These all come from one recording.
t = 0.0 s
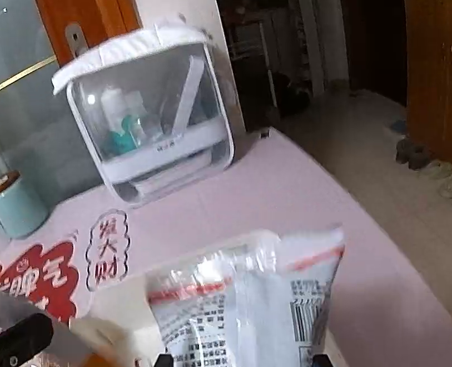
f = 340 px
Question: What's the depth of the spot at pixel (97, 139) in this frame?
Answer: I'd say 56.6 centimetres.

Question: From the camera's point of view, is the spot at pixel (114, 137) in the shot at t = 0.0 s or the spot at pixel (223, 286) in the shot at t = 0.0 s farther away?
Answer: The spot at pixel (114, 137) in the shot at t = 0.0 s is the farther one.

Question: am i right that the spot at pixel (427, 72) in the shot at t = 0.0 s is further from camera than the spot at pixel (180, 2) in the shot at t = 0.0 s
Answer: Yep.

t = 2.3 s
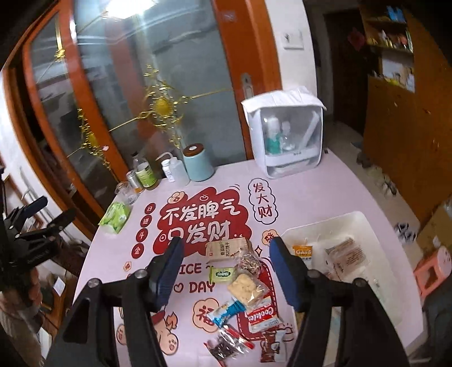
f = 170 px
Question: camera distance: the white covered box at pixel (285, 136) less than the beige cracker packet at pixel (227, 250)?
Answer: Nope.

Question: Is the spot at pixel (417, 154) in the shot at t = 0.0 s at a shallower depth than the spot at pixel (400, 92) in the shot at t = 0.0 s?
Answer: Yep.

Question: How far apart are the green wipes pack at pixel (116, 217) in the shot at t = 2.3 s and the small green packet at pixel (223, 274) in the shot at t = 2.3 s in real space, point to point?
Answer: Close to 51.4 centimetres.

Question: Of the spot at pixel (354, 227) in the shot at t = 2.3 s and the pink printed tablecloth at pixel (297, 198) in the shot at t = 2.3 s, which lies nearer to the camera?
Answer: The spot at pixel (354, 227) in the shot at t = 2.3 s, it seems.

